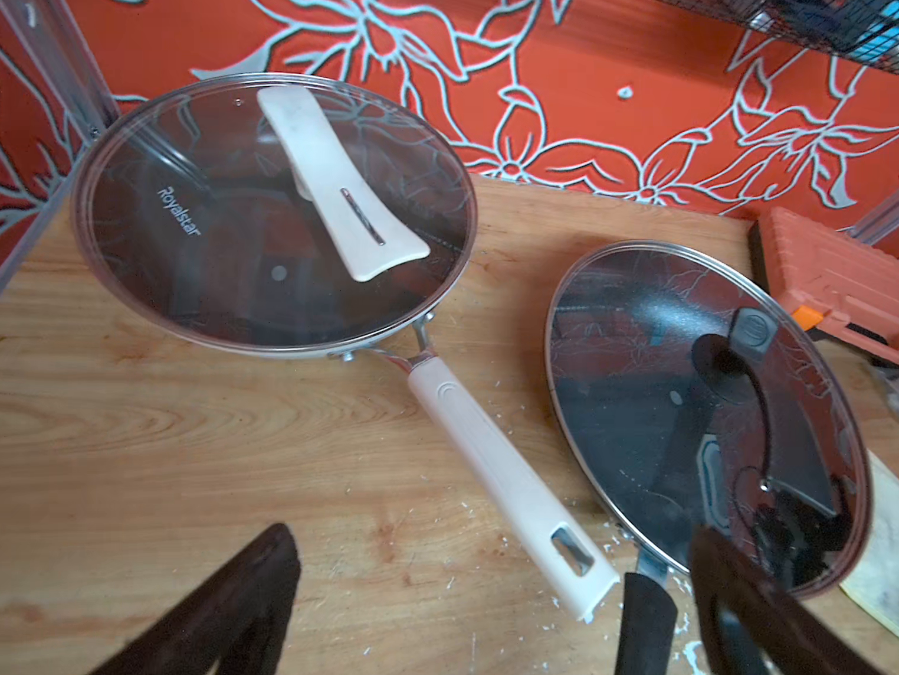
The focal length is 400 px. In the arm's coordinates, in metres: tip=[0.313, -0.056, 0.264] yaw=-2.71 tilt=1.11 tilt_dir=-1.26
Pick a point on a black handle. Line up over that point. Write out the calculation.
Black handle: at (650, 613)
Spot straight below the gripper: (408, 596)
Offset right in the image: about 0.141 m
Offset up in the image: about -0.011 m
Image right, in the arm's axes = (cos(yaw), sin(yaw)) = (cos(-2.71), sin(-2.71)) = (-0.908, -0.418)
Image up, in the arm's axes = (-sin(yaw), cos(yaw)) = (0.418, -0.908)
Move = offset right * image right + offset up * image up = 0.141 * (-0.908, -0.418) + (-0.011) * (0.418, -0.908) = (-0.133, -0.049) m
Goal = tip + move = (0.313, -0.056) + (-0.133, -0.049) = (0.180, -0.105) m
Length of the move = sqrt((-0.133)^2 + (-0.049)^2) = 0.142 m
Lined up before the move (within 0.02 m)? 0.142 >= 0.02, so no
